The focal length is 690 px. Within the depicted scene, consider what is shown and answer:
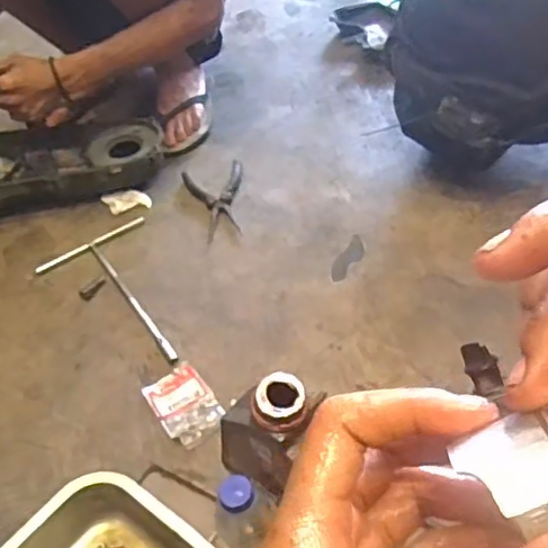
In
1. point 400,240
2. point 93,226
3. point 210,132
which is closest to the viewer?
point 400,240

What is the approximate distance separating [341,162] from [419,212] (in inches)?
8.06

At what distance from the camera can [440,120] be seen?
112.4 centimetres

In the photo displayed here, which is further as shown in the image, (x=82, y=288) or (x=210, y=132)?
(x=210, y=132)

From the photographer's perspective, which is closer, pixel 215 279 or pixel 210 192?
pixel 215 279

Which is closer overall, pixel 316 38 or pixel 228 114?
pixel 228 114

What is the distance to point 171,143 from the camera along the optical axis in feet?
4.37

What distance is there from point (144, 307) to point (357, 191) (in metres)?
0.43

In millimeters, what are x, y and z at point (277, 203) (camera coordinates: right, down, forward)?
(6, -124, 1205)

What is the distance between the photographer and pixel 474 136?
1.11 m

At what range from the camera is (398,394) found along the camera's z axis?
196mm

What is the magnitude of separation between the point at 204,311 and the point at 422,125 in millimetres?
489

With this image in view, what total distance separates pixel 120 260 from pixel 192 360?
25.1 cm

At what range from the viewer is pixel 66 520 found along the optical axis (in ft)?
2.58

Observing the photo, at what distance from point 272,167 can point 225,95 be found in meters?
0.31

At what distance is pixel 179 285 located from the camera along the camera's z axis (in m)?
1.08

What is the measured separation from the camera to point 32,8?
1256 mm

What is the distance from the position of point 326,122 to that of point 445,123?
31.2 cm

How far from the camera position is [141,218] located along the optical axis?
3.954ft

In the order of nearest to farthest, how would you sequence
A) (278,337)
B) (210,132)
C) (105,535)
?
1. (105,535)
2. (278,337)
3. (210,132)

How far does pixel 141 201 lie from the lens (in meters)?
1.24

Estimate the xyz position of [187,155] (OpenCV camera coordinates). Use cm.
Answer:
(-16.5, -22.5, 132.0)

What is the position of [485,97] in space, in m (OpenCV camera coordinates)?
(0.332, -0.277, 1.086)
